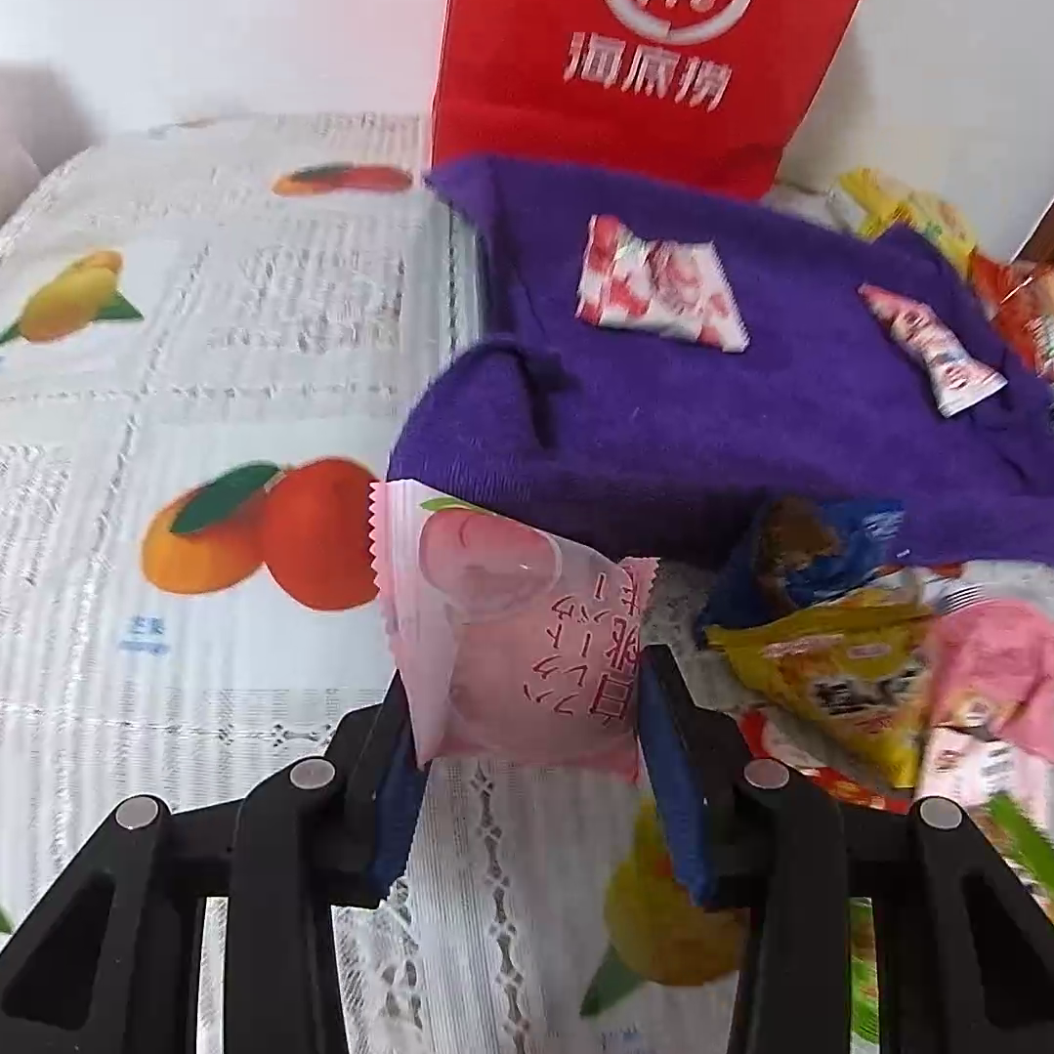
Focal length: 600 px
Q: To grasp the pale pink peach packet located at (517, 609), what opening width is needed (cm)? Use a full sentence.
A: To grasp the pale pink peach packet located at (517, 609), the gripper must open about 5.0 centimetres.
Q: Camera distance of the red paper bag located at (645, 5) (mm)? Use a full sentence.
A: Along the camera's viewing axis, the red paper bag located at (645, 5) is 228 millimetres out.
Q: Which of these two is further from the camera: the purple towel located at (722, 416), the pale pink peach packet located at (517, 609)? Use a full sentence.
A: Of the purple towel located at (722, 416) and the pale pink peach packet located at (517, 609), the camera is farther from the purple towel.
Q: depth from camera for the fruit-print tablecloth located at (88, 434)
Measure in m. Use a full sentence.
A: The fruit-print tablecloth located at (88, 434) has a depth from the camera of 0.177 metres.
